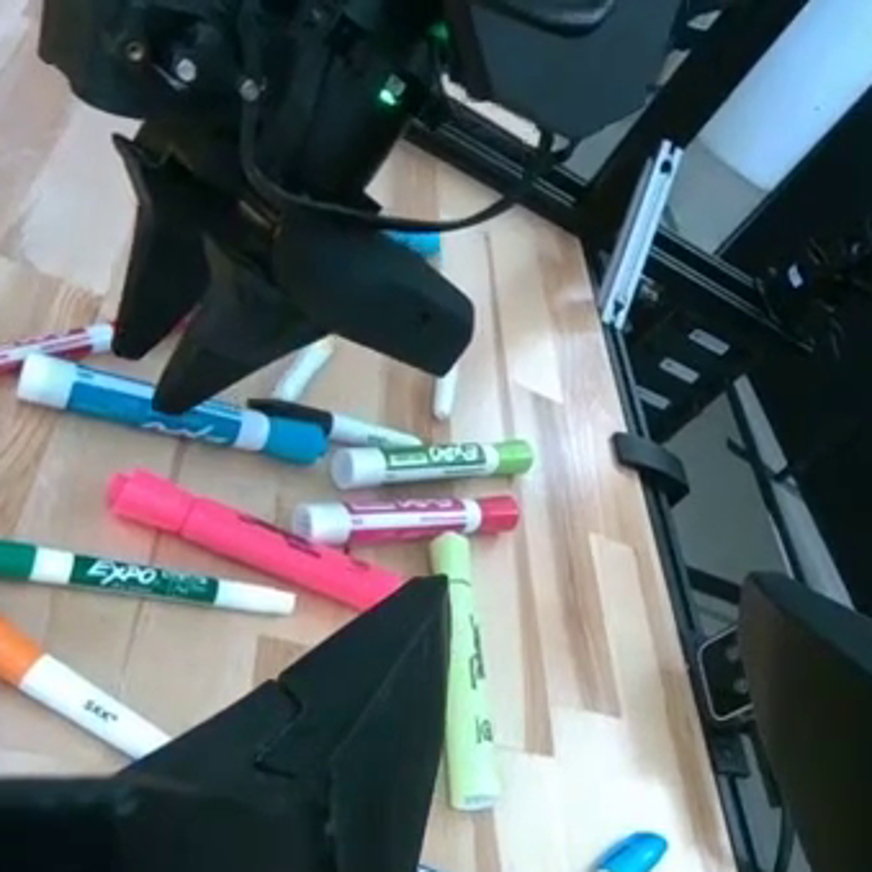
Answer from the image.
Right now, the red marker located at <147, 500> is 24.2 centimeters from the gripper tips.
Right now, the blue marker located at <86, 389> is 27.3 centimeters from the gripper tips.
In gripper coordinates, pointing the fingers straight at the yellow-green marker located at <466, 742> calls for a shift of 3.4 centimeters to the left and 15.0 centimeters down.
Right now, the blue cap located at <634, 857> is 26.5 centimeters from the gripper tips.
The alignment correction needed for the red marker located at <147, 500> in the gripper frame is 14.9 centimeters to the left and 5.8 centimeters down.
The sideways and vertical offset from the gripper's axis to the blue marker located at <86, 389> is 17.7 centimeters to the left and 2.3 centimeters down.
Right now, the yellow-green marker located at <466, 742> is 22.6 centimeters from the gripper tips.
